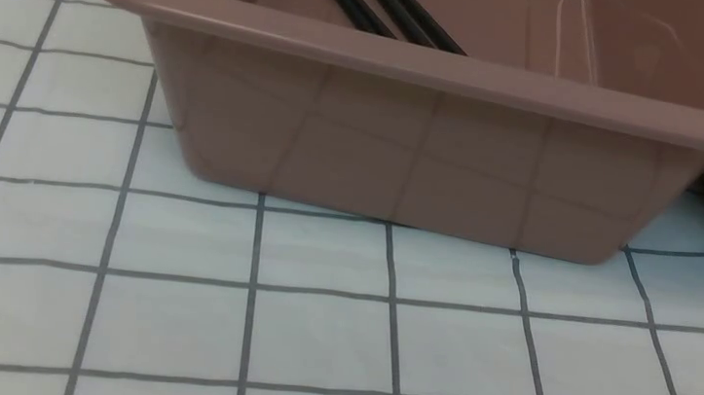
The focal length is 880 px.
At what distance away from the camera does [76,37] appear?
0.380 meters

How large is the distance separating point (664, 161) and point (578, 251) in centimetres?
6.1

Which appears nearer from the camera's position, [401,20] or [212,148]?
[212,148]

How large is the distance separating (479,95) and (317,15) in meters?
0.197

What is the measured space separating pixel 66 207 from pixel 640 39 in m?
0.255

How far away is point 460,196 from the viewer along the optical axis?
0.303m

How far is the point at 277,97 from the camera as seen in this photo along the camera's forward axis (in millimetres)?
277

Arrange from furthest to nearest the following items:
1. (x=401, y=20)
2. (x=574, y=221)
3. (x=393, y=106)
1. (x=401, y=20)
2. (x=574, y=221)
3. (x=393, y=106)

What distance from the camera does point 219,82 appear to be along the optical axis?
27.6cm

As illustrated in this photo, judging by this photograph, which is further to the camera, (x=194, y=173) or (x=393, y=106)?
(x=194, y=173)

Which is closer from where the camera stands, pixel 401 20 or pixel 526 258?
pixel 526 258

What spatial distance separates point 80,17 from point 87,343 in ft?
0.591

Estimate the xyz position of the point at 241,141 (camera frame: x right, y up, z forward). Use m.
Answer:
(-0.037, 0.019, 0.300)

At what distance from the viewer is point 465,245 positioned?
0.325 meters

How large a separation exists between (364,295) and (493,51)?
0.598 ft

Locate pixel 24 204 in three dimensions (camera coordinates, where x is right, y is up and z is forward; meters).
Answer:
(-0.110, -0.003, 0.304)

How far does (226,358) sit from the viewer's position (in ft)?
0.886

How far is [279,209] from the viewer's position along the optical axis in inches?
12.73

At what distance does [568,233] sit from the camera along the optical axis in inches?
12.22

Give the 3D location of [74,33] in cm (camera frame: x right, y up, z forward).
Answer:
(-11.7, 6.9, 38.2)

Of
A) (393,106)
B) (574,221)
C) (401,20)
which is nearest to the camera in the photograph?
(393,106)

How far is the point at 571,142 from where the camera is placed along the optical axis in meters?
0.268
